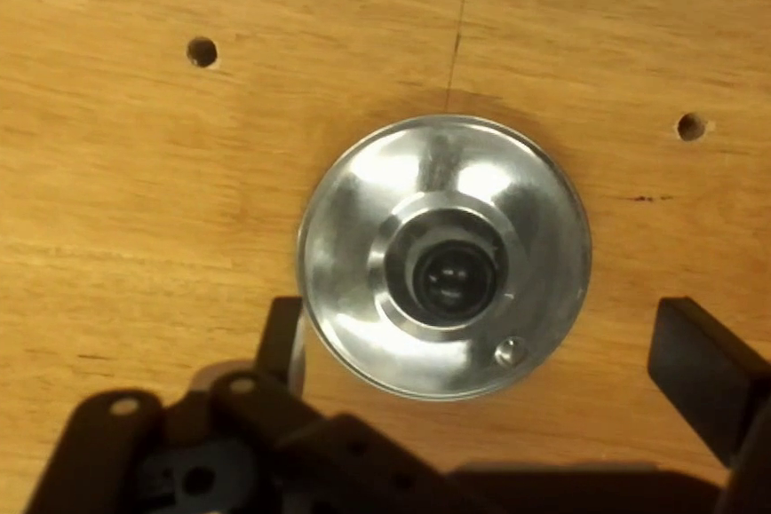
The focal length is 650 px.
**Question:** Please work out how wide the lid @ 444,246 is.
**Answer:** 0.093 m.

